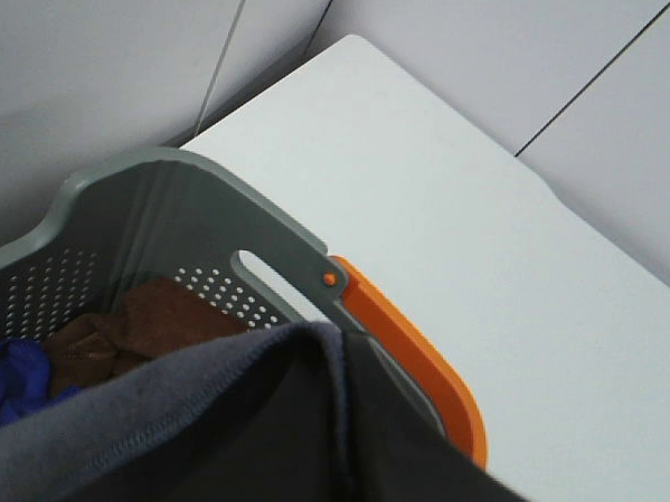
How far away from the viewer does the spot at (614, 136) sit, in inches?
33.5 inches from the camera.

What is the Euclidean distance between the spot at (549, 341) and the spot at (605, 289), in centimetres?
About 18.8 centimetres.

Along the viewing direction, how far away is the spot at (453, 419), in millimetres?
323 millimetres or so.

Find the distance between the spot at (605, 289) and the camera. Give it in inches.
Looks like 32.1 inches.

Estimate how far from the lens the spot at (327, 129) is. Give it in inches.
Close to 28.9 inches.

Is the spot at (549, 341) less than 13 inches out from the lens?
Nope.

